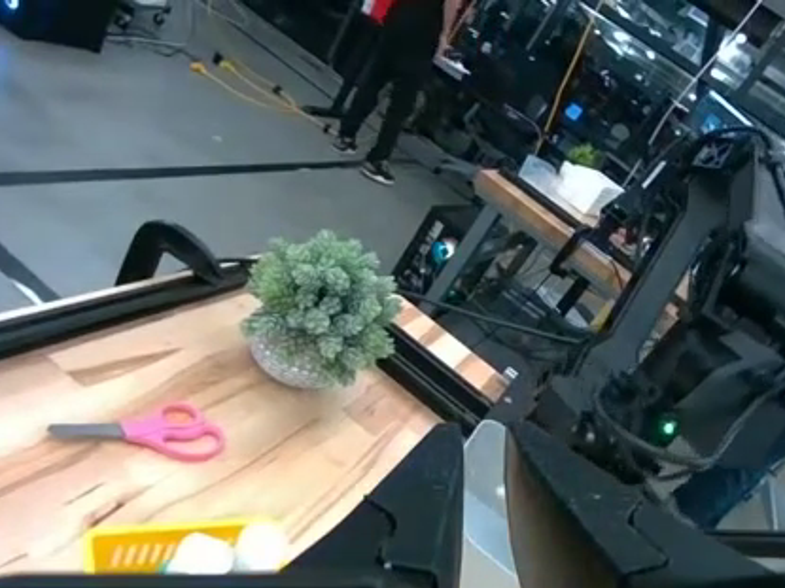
Input: how far in front of the tool tip is the yellow basket near x=122, y=549, along the approach
No need to be exact.
Output: 18 cm
Input: How should I move — left/right, up/down — so the gripper aims at the yellow basket near x=122, y=549? No need to be exact.
Output: Left 18 cm and down 16 cm
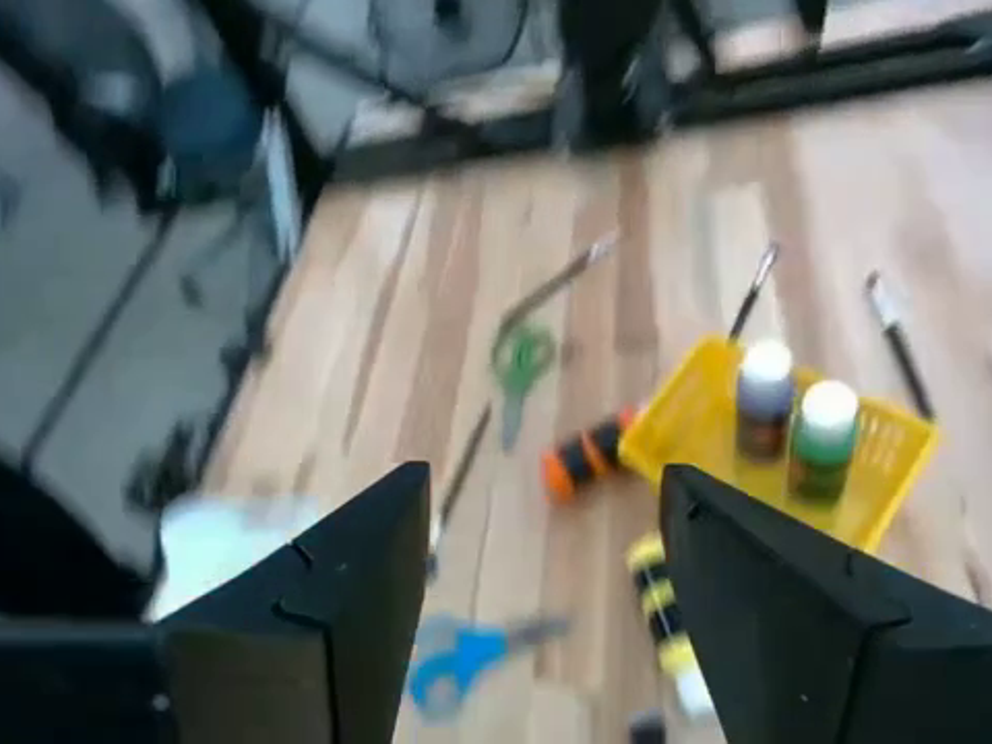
Input: how far in front of the tool tip is the green bottle near x=825, y=432, along the approach
No need to be exact.
Output: 23 cm
Input: How should I move — left/right, up/down — so the gripper aims at the blue scissors near x=463, y=649? No need to be exact.
Output: Left 2 cm and down 27 cm
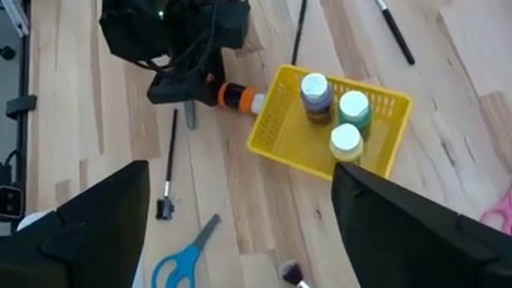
Input: how far in front of the tool tip is the blue scissors near x=185, y=258, along the approach
No need to be exact.
Output: 31 cm
Input: How should I move — left/right, up/down — so the gripper aims at the dark-handled brush near x=292, y=276? No need to be exact.
Output: Right 9 cm and down 28 cm
